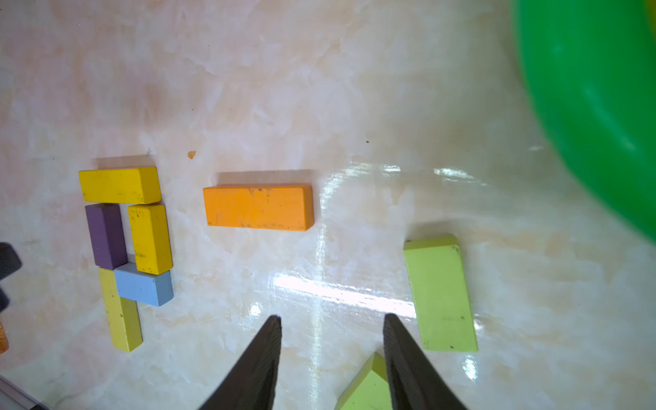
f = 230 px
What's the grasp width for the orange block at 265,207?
The breadth of the orange block at 265,207 is about 1.1 inches.

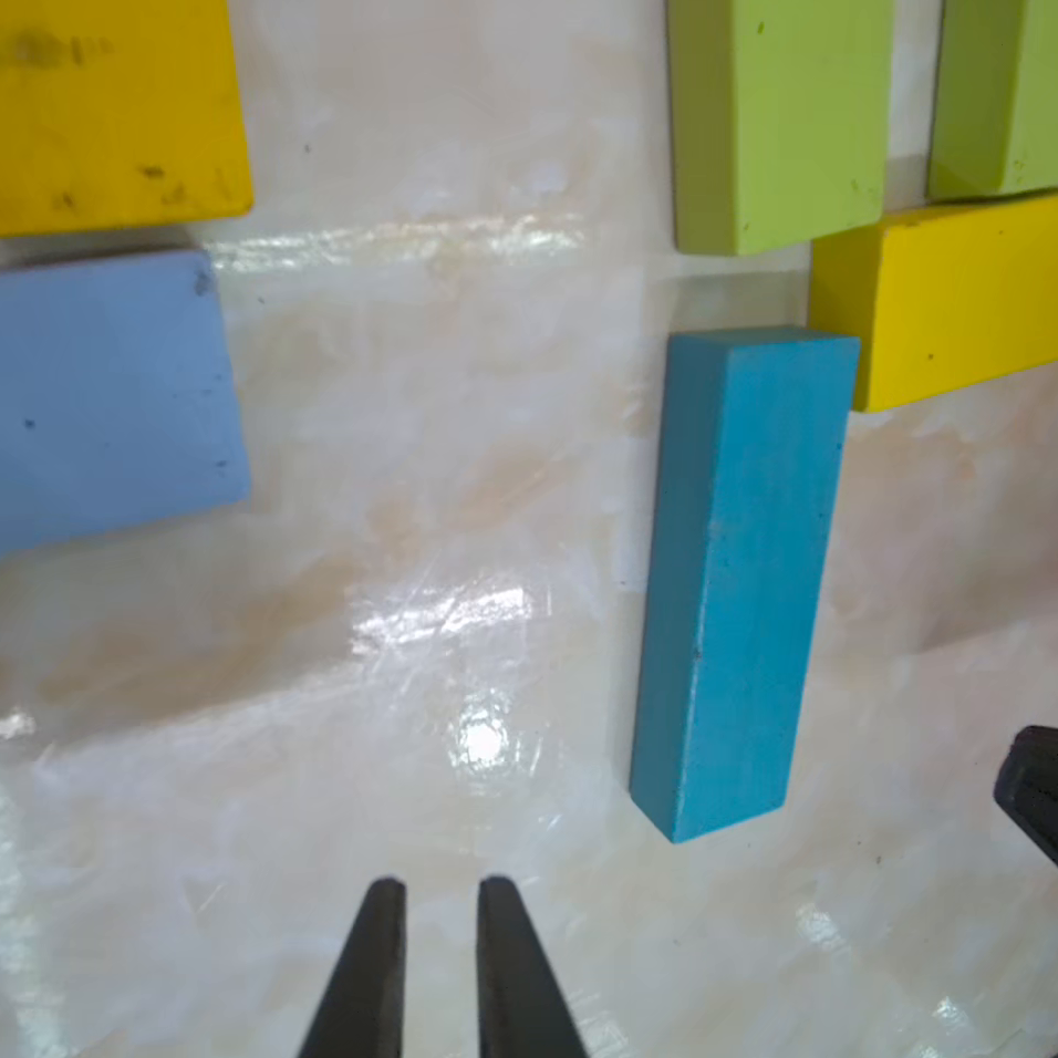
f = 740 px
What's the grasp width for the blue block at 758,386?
The breadth of the blue block at 758,386 is about 1.2 inches.

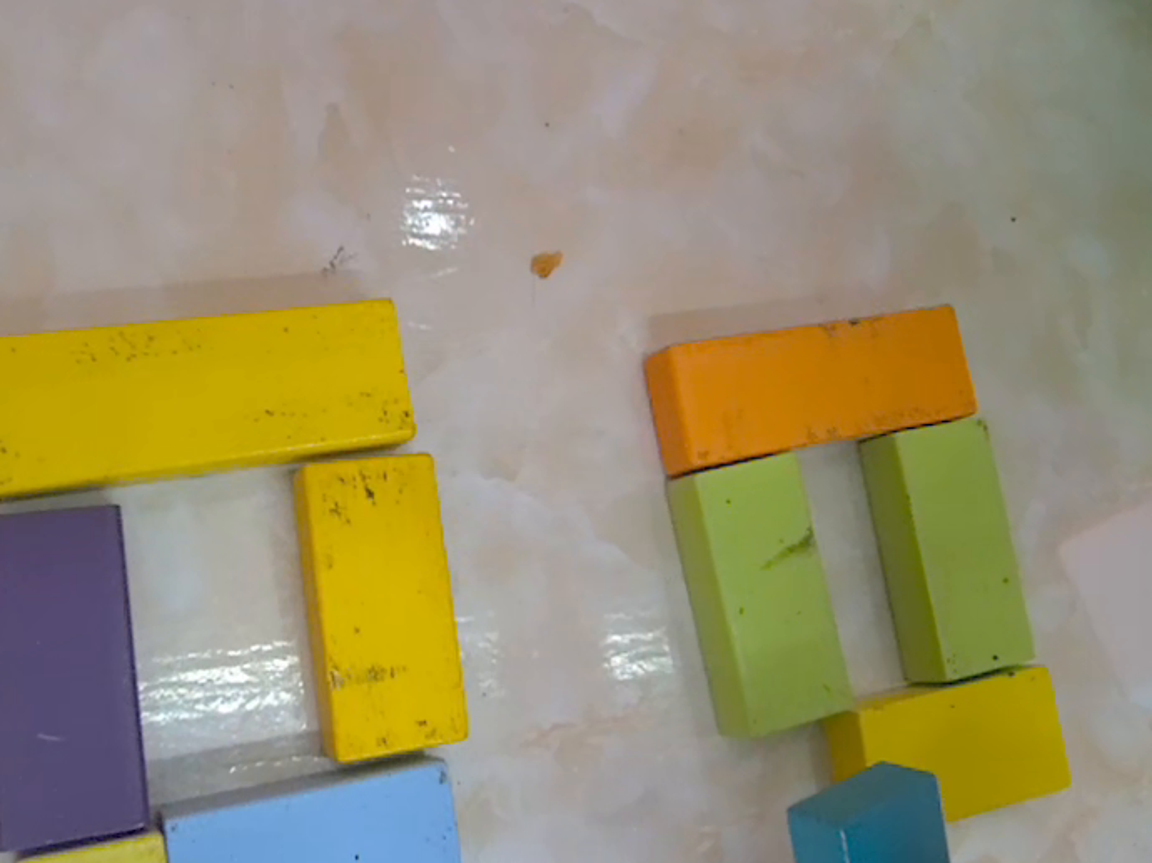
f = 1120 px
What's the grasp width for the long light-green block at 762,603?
The breadth of the long light-green block at 762,603 is about 1.3 inches.

